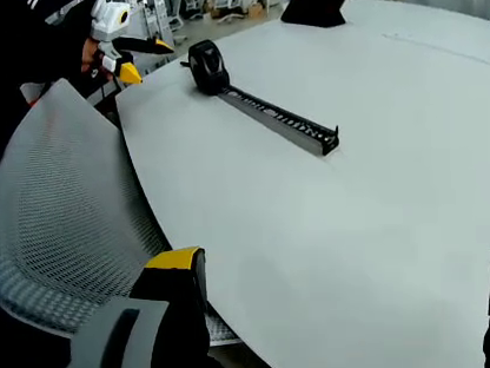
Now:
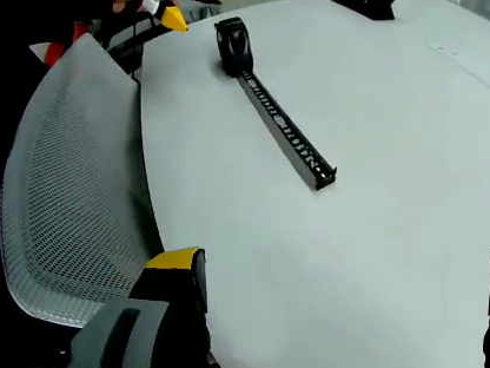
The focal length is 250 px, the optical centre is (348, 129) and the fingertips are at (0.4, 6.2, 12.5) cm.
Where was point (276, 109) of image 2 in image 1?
[263, 104]
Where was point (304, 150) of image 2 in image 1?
[301, 126]
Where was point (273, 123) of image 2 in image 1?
[264, 115]
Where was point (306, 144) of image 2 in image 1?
[302, 121]
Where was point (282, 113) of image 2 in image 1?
[270, 106]
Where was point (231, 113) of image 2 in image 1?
[216, 123]
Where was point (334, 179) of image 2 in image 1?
[338, 141]
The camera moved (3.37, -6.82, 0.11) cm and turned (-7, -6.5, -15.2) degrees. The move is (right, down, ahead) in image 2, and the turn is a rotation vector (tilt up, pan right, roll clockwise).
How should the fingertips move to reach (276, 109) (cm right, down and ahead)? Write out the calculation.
Same point in image 1: (263, 104)
Lens distortion: small
With the camera's turn undone = (263, 104) rotated by (7, 6.5, 15.2) degrees = (305, 56)
Shift in y = 56 - 109 = -53 px
Pixels from centre = 56 - 129 = -73 px
Depth = (focal length * move down - pixels from centre * move ahead) / shift = (250 * (-6.82) - (-73) * 0.11) / (-53) = (-1705 - (-8.03)) / (-53) = -1696.97 / (-53) = 32.0 cm
Right of the camera ~ -9.5 cm
Down from the camera ~ -2.7 cm
From the fingertips = (right, down, depth) - fingertips = (-9.5, -2.7, 32.0) - (0.4, 6.2, 12.5) = (-9.9, -8.9, 19.5) cm
Between the fingers? no
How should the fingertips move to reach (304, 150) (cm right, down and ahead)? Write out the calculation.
Same point in image 1: (301, 126)
Lens distortion: small
With the camera's turn undone = (301, 126) rotated by (7, 6.5, 15.2) degrees = (336, 87)
Shift in y = 87 - 150 = -63 px
Pixels from centre = 87 - 129 = -42 px
Depth = (focal length * move down - pixels from centre * move ahead) / shift = (250 * (-6.82) - (-42) * 0.11) / (-63) = (-1705 - (-4.62)) / (-63) = -1700.38 / (-63) = 27.0 cm
Right of the camera = (x - centre x) * depth / focal length = (304 - 348) * 27.0 / 250 = -4.8 cm
Down from the camera = (y - centre y) * depth / focal length = (150 - 129) * 27.0 / 250 = 2.3 cm
From the fingertips = (right, down, depth) - fingertips = (-4.8, 2.3, 27.0) - (0.4, 6.2, 12.5) = (-5.2, -3.9, 14.5) cm
Between the fingers? no
